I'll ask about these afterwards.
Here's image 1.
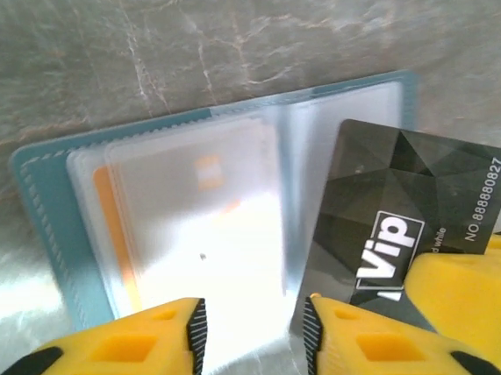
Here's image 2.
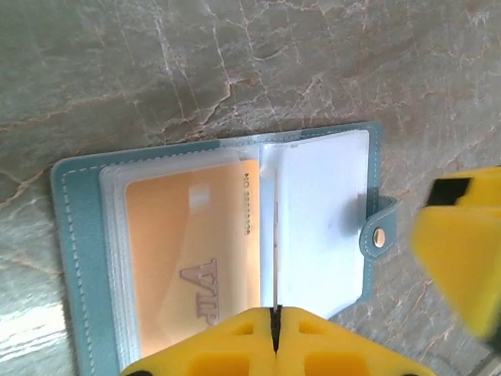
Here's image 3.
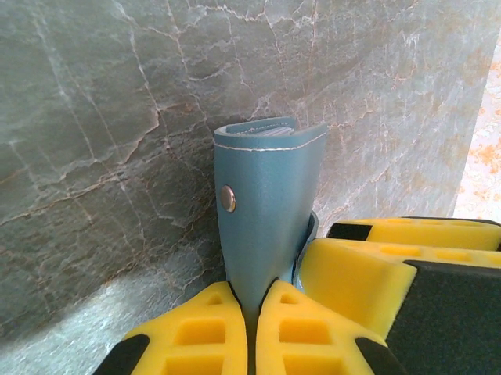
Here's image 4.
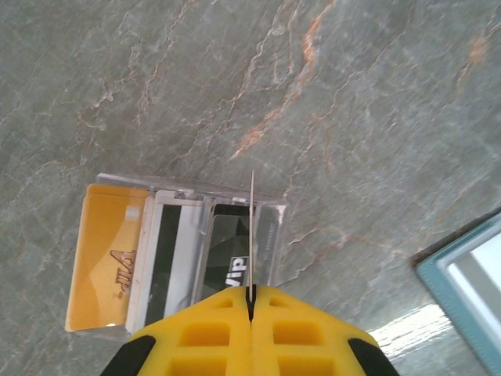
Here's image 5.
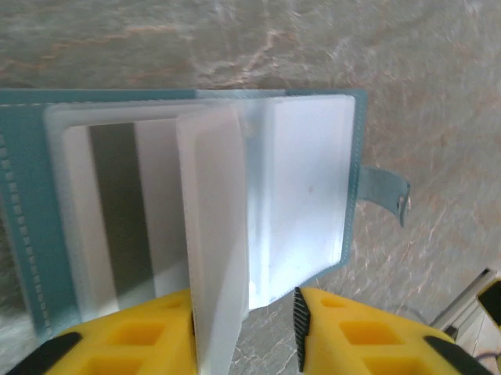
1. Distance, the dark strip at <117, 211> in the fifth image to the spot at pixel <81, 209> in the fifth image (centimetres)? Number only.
1.0
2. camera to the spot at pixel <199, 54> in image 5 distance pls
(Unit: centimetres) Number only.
10.5
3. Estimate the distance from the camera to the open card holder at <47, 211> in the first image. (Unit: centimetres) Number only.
9.7
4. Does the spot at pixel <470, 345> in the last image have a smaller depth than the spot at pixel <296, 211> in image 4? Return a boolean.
false
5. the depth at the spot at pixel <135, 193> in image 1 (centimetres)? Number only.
10.4
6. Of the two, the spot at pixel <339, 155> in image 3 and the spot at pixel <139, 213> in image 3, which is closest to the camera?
spot at pixel <139, 213> in image 3
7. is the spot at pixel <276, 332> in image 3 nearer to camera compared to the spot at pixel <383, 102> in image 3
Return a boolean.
true
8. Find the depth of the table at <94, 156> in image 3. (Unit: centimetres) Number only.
8.2
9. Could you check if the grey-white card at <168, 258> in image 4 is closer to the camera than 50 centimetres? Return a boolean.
true
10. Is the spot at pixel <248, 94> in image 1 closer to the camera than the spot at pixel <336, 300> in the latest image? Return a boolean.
false
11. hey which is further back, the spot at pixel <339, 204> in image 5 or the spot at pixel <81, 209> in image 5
spot at pixel <339, 204> in image 5
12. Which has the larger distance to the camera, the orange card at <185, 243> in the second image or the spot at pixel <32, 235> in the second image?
orange card at <185, 243> in the second image
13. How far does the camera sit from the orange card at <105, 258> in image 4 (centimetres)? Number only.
19.0
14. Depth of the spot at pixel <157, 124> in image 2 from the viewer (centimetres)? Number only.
13.6
